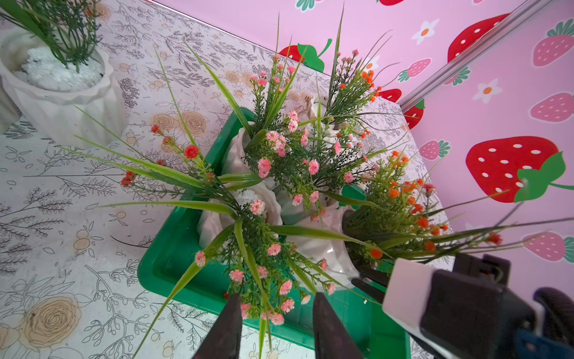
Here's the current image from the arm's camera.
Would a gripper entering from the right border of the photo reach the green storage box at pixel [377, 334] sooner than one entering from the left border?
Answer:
Yes
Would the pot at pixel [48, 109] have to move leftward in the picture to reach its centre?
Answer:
No
